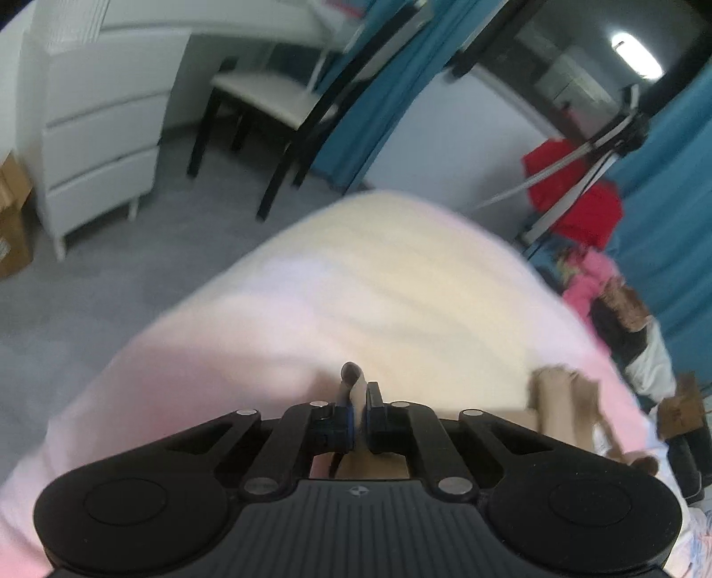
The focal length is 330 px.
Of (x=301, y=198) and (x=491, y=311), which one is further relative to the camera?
(x=301, y=198)

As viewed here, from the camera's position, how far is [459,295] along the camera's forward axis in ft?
0.988

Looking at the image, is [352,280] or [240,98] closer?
[352,280]

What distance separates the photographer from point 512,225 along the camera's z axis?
132.0 cm

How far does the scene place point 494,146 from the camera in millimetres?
1204

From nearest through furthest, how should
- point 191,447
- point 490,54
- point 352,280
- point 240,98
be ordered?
point 191,447
point 352,280
point 240,98
point 490,54

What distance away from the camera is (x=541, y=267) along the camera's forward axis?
3.606ft

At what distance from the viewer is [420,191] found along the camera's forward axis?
4.758ft

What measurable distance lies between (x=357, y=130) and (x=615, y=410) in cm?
137.5

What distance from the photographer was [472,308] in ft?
0.982

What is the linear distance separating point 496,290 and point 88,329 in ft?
2.866

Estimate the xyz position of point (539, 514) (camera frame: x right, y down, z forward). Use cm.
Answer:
(3.3, 3.7, 4.6)

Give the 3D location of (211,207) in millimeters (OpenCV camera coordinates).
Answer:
(-516, -364, 1051)

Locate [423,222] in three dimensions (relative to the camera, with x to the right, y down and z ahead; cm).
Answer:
(7.2, -9.9, 35.7)

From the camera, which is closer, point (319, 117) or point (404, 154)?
point (319, 117)

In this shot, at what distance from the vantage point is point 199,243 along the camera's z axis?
0.948 m

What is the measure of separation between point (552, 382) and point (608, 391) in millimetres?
201

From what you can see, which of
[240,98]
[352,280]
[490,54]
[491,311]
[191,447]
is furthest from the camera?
[490,54]

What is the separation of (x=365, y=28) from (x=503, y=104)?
0.647m

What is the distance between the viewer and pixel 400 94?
115.4cm

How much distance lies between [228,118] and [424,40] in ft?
3.321

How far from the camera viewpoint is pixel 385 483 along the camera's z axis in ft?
0.201

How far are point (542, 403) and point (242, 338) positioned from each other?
252 millimetres
